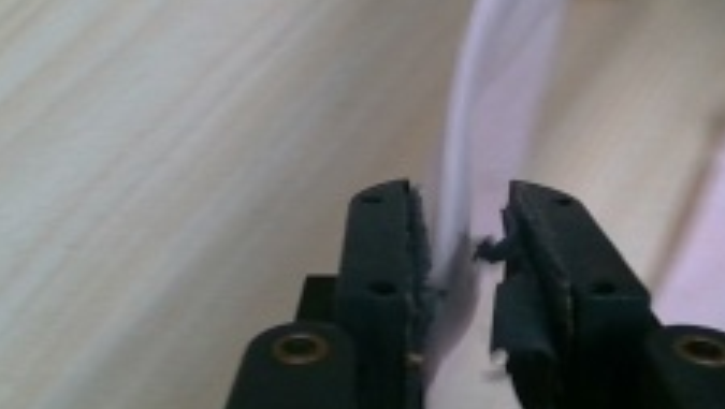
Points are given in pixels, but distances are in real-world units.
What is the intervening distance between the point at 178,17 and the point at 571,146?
10.2cm

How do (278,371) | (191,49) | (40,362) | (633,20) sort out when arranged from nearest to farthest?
1. (278,371)
2. (40,362)
3. (191,49)
4. (633,20)

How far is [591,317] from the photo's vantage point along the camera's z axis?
7.5 cm

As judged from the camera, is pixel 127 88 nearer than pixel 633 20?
Yes

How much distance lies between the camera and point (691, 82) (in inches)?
7.39

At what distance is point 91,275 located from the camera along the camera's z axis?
15.0 centimetres

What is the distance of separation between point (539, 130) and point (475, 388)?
6.7cm

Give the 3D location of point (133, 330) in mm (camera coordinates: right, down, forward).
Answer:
(-47, 26, 148)

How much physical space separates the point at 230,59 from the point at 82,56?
0.109 ft

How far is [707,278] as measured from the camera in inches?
6.47

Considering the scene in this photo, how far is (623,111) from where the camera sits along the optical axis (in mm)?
182

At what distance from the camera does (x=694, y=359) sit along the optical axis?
68 mm

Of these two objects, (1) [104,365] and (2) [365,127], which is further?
(2) [365,127]

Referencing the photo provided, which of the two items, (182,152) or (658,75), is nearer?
(182,152)

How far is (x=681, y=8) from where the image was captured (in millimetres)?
195

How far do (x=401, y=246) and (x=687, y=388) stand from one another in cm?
3.7

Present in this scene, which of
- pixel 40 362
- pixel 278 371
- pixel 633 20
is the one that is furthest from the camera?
pixel 633 20

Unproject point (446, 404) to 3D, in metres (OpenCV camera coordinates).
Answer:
(0.018, 0.043, 0.151)

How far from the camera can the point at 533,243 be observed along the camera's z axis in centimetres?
9.0

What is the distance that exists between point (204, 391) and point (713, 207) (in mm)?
130

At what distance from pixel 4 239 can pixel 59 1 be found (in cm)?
5.8

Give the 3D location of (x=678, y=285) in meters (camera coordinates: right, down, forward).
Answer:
(0.076, 0.019, 0.163)

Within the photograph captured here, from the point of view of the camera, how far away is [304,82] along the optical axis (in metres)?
0.170
